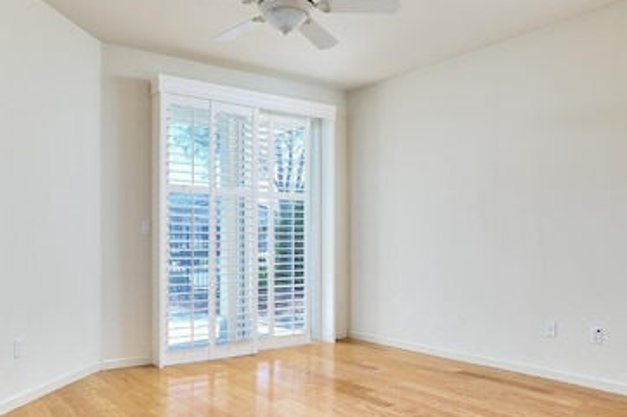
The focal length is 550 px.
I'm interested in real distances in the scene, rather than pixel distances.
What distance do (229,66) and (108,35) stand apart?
114 cm

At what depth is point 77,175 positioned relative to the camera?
3998 millimetres

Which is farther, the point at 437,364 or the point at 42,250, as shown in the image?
the point at 437,364

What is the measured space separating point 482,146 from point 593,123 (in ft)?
2.97

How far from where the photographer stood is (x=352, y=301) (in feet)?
19.2

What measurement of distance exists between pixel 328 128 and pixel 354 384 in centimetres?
282

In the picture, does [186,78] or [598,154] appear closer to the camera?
[598,154]

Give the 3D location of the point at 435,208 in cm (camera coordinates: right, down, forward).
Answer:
(110, 1, 501)

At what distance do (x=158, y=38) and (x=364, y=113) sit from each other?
2.29 metres

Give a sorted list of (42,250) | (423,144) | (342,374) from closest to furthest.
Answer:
(42,250) < (342,374) < (423,144)

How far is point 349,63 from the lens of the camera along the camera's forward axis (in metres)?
5.01

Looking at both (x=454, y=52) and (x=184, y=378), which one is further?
(x=454, y=52)

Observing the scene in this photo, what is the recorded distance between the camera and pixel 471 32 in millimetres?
4318

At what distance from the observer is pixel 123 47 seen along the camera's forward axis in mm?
4509

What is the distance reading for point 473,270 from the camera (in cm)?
466

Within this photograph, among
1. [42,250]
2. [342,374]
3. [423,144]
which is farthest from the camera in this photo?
[423,144]

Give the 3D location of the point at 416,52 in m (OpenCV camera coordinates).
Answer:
(0.86, -1.31, 4.77)

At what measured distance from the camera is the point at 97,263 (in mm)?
4222

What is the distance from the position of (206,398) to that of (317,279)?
2.41 meters

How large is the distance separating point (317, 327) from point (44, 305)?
2925mm

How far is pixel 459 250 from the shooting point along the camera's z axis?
478 cm

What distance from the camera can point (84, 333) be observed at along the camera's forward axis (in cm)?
404

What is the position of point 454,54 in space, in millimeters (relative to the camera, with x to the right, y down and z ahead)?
(1201, -1309, 4837)
